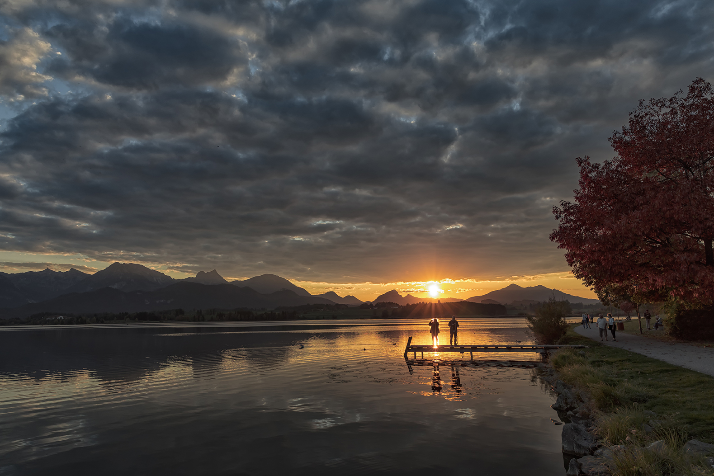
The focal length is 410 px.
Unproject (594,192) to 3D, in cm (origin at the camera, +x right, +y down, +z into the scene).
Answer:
(1650, -317, 2883)

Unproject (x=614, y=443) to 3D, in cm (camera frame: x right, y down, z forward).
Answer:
(775, 619, 1252)

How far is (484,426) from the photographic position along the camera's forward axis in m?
18.1

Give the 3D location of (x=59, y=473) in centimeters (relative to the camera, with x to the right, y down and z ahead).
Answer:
(-1004, 796, 1398)

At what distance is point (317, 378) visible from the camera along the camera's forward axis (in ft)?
105

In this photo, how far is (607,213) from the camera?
27823mm

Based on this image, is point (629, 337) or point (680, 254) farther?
point (629, 337)

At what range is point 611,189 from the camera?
28.1 metres

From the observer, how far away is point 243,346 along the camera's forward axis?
204 feet

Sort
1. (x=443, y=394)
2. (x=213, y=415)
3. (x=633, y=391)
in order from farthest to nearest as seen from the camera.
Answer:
(x=443, y=394) → (x=213, y=415) → (x=633, y=391)

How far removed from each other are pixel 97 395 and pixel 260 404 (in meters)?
12.0

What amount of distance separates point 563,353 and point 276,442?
24897 mm

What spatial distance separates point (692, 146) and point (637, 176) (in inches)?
165

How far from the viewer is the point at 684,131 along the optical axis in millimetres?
26953

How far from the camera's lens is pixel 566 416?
1967 cm

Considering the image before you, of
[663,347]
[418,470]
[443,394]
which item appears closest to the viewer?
[418,470]

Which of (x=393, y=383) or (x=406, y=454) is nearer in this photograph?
(x=406, y=454)

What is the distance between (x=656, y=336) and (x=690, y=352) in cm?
1771

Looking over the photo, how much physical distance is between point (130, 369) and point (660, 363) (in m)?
41.8

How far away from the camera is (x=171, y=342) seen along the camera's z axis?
74.6 m

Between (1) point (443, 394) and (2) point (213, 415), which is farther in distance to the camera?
(1) point (443, 394)

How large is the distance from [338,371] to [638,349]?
24.0 metres

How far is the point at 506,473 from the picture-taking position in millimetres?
12997
